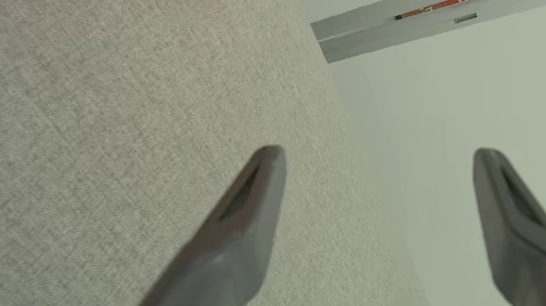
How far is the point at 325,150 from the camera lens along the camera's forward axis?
1.174 ft

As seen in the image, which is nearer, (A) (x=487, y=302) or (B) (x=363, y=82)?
(B) (x=363, y=82)

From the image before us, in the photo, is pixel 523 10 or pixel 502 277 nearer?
pixel 502 277

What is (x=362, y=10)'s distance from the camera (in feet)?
2.38

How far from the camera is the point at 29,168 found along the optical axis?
0.552 ft

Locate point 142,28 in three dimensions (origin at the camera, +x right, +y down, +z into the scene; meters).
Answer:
(-0.057, -0.056, 0.222)

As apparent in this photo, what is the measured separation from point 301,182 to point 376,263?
0.13 m

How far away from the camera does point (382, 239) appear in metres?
0.43

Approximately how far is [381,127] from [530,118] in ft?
0.85

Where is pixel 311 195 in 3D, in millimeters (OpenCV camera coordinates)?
(27, 28, 321)

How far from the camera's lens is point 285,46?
13.36 inches

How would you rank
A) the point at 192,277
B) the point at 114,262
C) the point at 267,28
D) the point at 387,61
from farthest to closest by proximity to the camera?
the point at 387,61 > the point at 267,28 > the point at 114,262 > the point at 192,277

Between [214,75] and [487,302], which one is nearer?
[214,75]

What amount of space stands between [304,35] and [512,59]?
0.47 meters

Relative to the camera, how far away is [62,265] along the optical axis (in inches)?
6.73

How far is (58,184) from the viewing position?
0.573 ft

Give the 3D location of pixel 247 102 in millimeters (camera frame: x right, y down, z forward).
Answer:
(-14, -30, 278)

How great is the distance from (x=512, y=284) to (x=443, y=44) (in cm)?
70.4

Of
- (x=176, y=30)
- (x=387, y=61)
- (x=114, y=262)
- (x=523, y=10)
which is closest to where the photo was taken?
(x=114, y=262)

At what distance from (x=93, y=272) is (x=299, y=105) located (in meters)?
0.19

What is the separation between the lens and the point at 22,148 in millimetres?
167

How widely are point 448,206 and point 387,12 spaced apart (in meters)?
0.41

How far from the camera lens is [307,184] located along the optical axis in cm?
31.9
